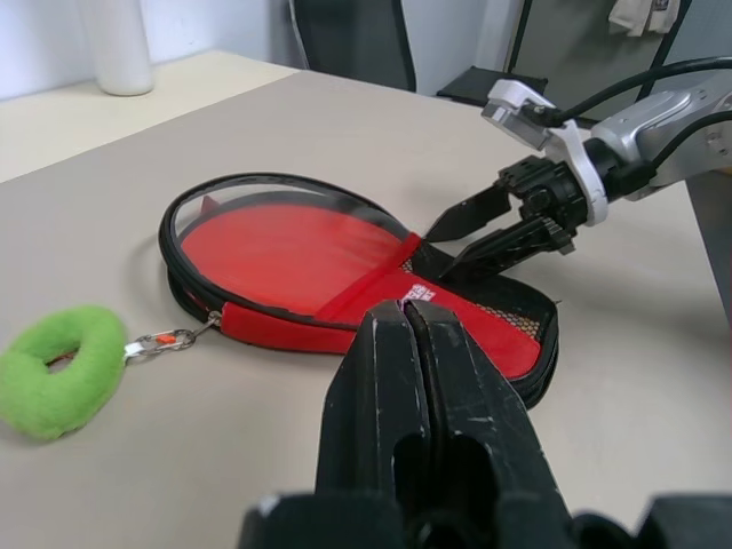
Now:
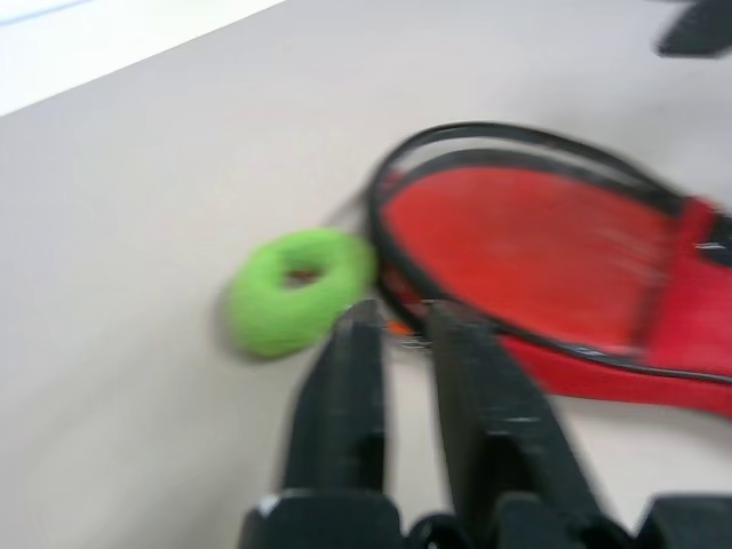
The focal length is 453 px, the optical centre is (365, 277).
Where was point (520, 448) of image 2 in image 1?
on the gripper
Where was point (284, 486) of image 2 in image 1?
on the gripper
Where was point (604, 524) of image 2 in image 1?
on the gripper
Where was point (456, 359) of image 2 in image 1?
on the gripper
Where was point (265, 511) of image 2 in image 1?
on the gripper
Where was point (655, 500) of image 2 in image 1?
on the gripper
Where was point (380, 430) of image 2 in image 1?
on the gripper
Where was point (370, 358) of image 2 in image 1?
on the gripper
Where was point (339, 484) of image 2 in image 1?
on the gripper
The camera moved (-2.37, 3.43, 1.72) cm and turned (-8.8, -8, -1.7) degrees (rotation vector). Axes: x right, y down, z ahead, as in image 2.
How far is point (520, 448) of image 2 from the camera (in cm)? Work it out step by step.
Same point in image 1: it moves with the camera, so can't triangulate
Depth ~ 6.3 cm
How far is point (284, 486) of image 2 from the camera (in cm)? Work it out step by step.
Same point in image 1: it moves with the camera, so can't triangulate
Depth ~ 6.3 cm
